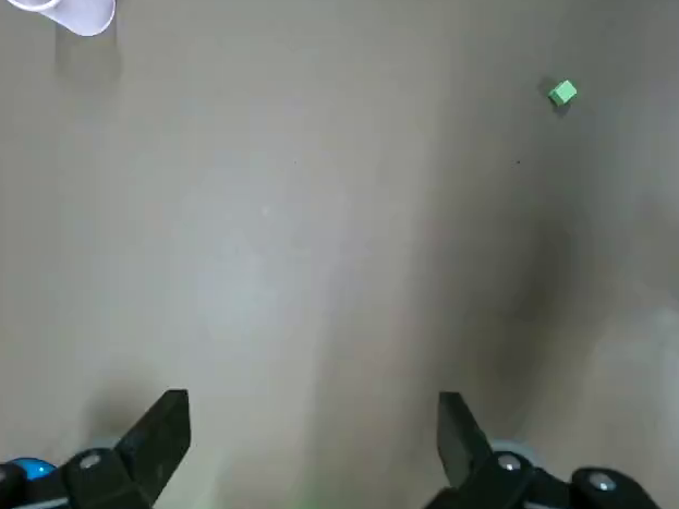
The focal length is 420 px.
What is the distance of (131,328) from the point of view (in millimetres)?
633

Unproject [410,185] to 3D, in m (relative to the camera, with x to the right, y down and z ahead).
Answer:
(0.096, -0.093, 0.578)

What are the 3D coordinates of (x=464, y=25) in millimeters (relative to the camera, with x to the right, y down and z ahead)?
(160, -292, 541)

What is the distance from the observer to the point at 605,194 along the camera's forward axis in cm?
56.9

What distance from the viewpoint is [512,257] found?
0.589 m

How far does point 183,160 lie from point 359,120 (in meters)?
0.248

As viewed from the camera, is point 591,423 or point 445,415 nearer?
point 445,415

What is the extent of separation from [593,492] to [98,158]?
0.665 m

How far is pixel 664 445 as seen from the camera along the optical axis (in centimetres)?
62.8

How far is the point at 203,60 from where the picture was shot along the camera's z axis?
56.2cm

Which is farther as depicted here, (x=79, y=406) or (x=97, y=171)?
(x=79, y=406)

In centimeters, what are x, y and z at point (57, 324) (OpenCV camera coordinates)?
(-43.1, 10.7, 63.8)

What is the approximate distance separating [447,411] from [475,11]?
563 millimetres

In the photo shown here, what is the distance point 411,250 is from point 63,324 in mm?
535

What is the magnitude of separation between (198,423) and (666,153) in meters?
0.771

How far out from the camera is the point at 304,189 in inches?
23.05

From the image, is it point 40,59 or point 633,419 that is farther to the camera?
point 633,419

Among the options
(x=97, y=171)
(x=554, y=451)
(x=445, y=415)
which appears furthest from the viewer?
(x=554, y=451)

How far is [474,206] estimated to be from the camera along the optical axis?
579 mm

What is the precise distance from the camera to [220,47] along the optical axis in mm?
559

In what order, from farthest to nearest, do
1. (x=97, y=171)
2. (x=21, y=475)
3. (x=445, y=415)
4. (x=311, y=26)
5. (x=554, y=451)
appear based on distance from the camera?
(x=554, y=451) > (x=97, y=171) > (x=311, y=26) > (x=445, y=415) > (x=21, y=475)

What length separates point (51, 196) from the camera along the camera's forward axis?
0.603m

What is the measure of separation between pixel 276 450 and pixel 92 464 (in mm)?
623
